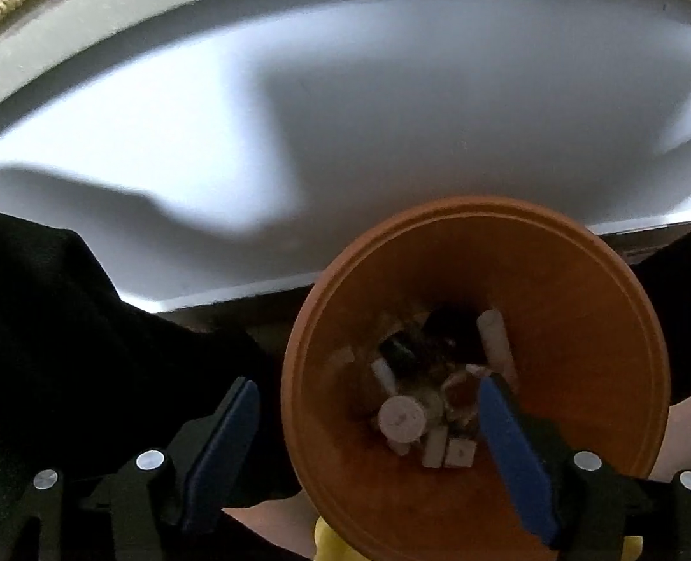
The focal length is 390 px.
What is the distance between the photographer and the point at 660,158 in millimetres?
216

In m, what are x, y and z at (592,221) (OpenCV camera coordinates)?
(0.239, -0.059, 0.324)

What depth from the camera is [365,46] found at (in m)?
0.12

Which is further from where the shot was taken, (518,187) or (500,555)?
(518,187)

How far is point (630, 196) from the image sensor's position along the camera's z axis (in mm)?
278

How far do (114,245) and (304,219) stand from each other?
13.7 cm

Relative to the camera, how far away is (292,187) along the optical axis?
0.22m

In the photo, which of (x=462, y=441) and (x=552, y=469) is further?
(x=462, y=441)

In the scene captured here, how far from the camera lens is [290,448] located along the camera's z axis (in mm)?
193

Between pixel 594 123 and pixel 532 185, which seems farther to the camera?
pixel 532 185

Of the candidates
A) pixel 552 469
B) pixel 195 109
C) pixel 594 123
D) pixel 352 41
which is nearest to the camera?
pixel 552 469

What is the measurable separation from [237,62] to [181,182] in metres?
0.09

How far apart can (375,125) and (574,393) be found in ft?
0.88

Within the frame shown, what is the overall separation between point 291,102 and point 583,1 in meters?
0.12

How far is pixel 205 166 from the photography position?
18.3 centimetres

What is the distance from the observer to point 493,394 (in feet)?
0.34

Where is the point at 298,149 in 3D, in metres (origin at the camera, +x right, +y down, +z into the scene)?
(-0.024, -0.064, 0.184)

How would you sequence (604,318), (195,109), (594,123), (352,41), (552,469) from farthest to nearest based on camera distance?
1. (604,318)
2. (594,123)
3. (195,109)
4. (352,41)
5. (552,469)

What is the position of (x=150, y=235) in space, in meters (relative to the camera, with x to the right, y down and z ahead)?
(-0.131, -0.030, 0.240)

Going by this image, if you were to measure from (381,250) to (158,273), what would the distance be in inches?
7.62

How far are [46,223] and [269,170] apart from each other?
14.9 cm

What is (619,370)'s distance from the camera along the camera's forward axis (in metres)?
0.22

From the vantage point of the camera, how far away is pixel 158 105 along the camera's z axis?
0.439 feet
